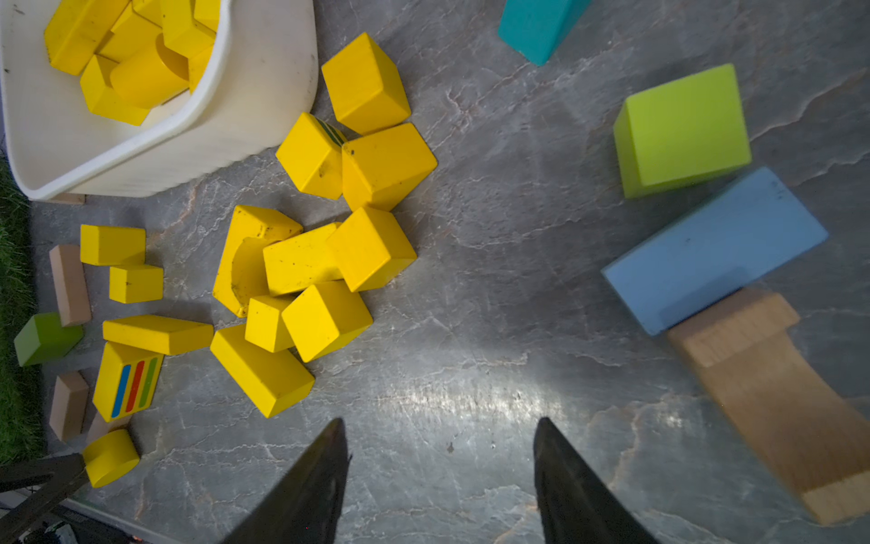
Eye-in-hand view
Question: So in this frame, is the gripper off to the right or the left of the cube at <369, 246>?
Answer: Right

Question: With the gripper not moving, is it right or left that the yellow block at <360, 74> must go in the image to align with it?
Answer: Right

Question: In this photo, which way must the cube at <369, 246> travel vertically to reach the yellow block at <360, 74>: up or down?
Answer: Up

